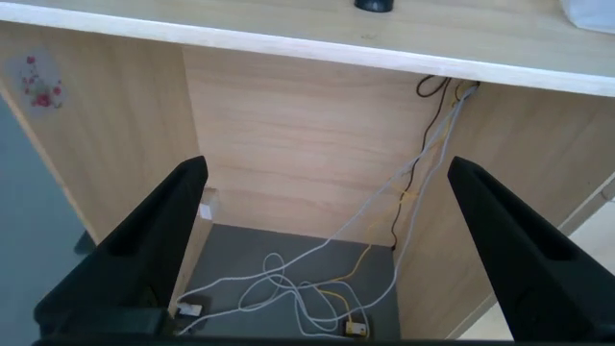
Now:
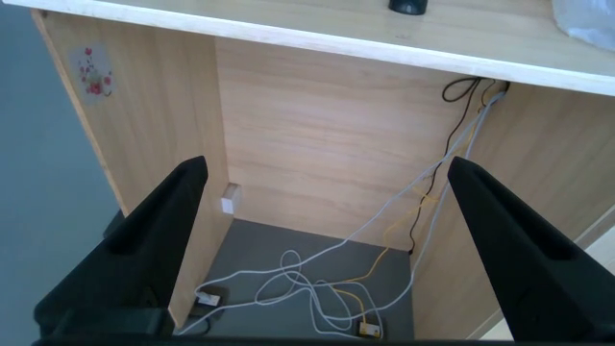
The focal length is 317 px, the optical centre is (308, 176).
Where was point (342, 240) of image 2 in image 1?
[325, 240]
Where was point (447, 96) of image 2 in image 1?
[421, 91]
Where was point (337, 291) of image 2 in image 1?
[322, 292]
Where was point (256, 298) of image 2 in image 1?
[239, 305]
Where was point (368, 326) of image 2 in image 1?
[354, 325]
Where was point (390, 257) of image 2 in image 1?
[373, 253]
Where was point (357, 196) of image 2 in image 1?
[338, 195]
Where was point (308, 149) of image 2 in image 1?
[286, 150]
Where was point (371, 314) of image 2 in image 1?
[357, 313]
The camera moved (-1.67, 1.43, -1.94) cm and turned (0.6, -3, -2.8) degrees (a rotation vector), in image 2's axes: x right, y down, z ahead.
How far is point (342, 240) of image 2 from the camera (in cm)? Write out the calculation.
Same point in image 1: (325, 240)
Lens distortion: small
Without the rotation = (325, 240) rotated by (-0.6, 3, 2.8) degrees = (339, 245)
Parallax in y = 245 - 240 = 5 px, too small to triangulate
Depth ≈ 129.6 cm
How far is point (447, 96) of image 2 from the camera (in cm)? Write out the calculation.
Same point in image 1: (421, 91)
Lens distortion: small
Without the rotation = (421, 91) rotated by (-0.6, 3, 2.8) degrees = (444, 99)
Parallax in x = 444 - 447 = -3 px, too small to triangulate
Depth ≈ 85.8 cm
